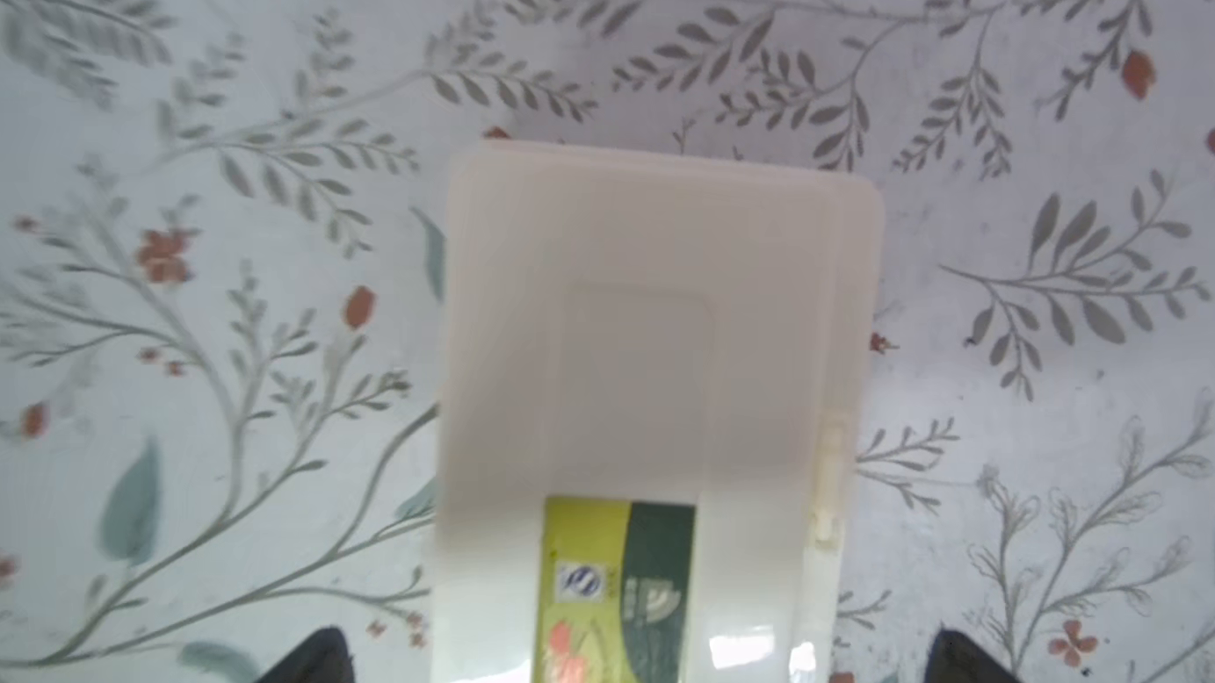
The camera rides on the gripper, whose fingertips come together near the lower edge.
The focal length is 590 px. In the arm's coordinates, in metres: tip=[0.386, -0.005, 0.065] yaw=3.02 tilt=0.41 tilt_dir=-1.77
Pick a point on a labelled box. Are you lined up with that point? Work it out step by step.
Labelled box: at (651, 363)
Where the gripper would land: (639, 595)
Gap right in the image ≈ 0.002 m
Gap up in the image ≈ 0.044 m
Image right, in the arm's axes = (cos(yaw), sin(yaw)) = (cos(3.02), sin(3.02)) = (-0.993, 0.121)
Image up, in the arm's axes = (-sin(yaw), cos(yaw)) = (-0.121, -0.993)
Move = gap right · image right + gap up · image up = 0.002 · (-0.993, 0.121) + 0.044 · (-0.121, -0.993) = (-0.007, -0.043) m
Target = tip + move = (0.386, -0.005) + (-0.007, -0.043) = (0.379, -0.048) m
Length of the move = √((-0.007)² + (-0.043)²) = 0.044 m
Lined up (within 0.02 m)? 0.044 ≥ 0.02, so no
